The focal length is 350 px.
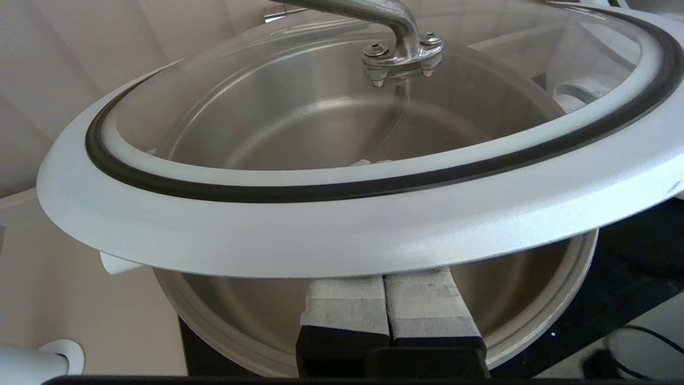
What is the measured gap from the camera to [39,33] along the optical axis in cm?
32.2

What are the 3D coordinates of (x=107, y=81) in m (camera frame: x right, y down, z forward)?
(-0.253, -0.126, 0.370)

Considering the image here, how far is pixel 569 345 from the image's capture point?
0.283 m

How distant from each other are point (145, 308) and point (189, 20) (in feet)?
0.959

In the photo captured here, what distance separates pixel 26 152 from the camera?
0.388 m

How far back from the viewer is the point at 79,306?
32.5cm

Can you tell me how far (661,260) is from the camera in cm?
31.9

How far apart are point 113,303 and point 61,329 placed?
46 mm

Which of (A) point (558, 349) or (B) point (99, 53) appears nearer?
(A) point (558, 349)

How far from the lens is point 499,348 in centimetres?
16.9

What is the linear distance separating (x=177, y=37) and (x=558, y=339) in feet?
1.524

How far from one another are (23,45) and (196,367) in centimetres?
33.8

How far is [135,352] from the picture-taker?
0.297 metres

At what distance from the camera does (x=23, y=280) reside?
1.131 feet

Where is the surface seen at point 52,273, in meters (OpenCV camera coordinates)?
(-0.293, 0.076, 0.346)

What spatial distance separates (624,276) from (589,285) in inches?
1.37

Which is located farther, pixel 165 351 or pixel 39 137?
pixel 39 137

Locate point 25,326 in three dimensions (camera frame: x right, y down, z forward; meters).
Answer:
(-0.292, 0.118, 0.317)

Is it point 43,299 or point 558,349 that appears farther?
point 43,299

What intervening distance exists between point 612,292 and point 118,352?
1.433ft

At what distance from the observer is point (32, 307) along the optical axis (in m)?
0.327
